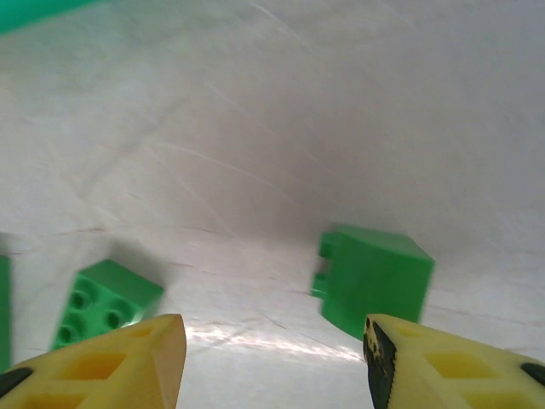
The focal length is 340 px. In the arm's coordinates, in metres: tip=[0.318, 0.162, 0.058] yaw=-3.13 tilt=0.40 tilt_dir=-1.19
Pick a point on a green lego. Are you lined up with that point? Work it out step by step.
Green lego: at (377, 273)
Going straight down, the gripper lands at: (289, 282)
Error right in the image ≈ 0.030 m
Error up in the image ≈ 0.013 m
Image right, in the arm's axes = (cos(yaw), sin(yaw)) = (cos(-3.13), sin(-3.13)) = (-1.000, -0.012)
Image up, in the arm's axes = (-sin(yaw), cos(yaw)) = (0.012, -1.000)
Move = error right × image right + error up × image up = 0.030 × (-1.000, -0.012) + 0.013 × (0.012, -1.000) = (-0.030, -0.013) m
New position = tip + move = (0.318, 0.162) + (-0.030, -0.013) = (0.288, 0.149) m
Length of the move = √((-0.030)² + (-0.013)²) = 0.033 m
Lined up (within 0.02 m)? 0.033 ≥ 0.02, so no
